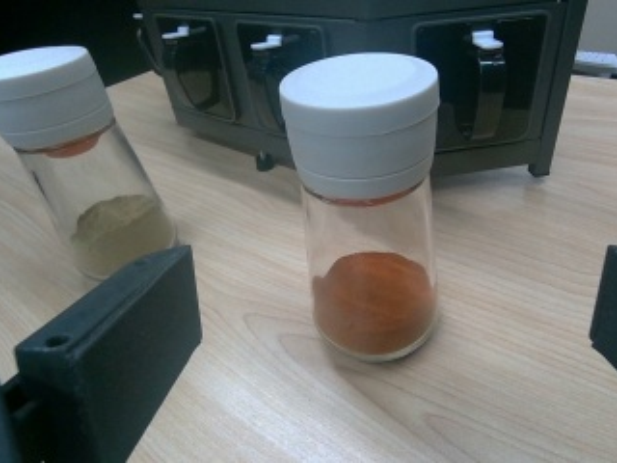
To line the jar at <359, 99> up horizontally with the white cap at <35, 89> in the image, which way should it not slide, right or left? Right
If a fog effect that thickens with distance were added to this image, which of the jar or the white cap at <35, 89> would look more washed out? The white cap
If this photo were flipped top-to-bottom, would the white cap at <35, 89> appear to the left or right of the jar? Left
To make 'the jar is ___ the camera than the white cap at <35, 89>' true, which would you put in the blank, closer to or farther from? Closer to
